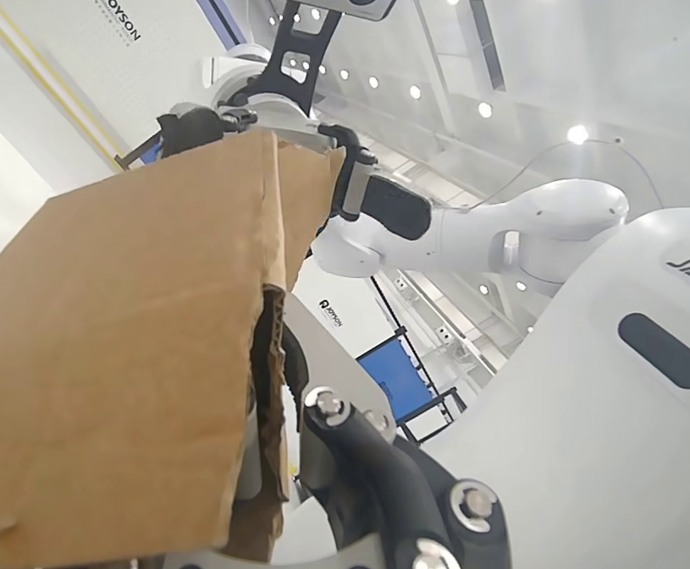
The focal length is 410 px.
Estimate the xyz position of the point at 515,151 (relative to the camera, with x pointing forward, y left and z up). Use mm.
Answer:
(6102, -2367, 1859)

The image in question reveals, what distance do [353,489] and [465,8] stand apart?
645.9cm

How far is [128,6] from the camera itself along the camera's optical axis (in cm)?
229.9

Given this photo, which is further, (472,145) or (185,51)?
(472,145)

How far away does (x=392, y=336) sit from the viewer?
4311mm

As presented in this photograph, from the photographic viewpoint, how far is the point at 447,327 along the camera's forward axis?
629.3cm

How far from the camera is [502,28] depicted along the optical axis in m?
5.10

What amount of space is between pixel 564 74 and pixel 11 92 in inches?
208.78

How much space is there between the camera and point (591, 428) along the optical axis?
1.057 ft

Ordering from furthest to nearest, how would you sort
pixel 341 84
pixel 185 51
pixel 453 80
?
pixel 341 84 > pixel 453 80 > pixel 185 51

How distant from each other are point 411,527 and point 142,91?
3184mm

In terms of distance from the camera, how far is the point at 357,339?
4242 mm

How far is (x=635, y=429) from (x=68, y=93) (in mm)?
3258

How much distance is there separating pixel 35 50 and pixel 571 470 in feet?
10.73

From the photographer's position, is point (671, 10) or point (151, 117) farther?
point (671, 10)

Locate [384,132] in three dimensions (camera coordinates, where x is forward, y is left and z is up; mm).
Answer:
(7803, -726, 2827)

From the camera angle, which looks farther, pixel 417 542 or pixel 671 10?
pixel 671 10

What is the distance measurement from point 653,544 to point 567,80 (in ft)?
18.58

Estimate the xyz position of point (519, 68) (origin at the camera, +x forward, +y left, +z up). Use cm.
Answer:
(525.7, -210.2, 262.3)

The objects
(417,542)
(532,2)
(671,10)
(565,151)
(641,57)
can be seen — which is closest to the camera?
(417,542)

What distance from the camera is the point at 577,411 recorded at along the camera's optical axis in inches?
13.19

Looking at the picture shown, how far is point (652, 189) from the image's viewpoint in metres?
4.71

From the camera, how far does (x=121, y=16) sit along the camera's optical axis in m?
2.31
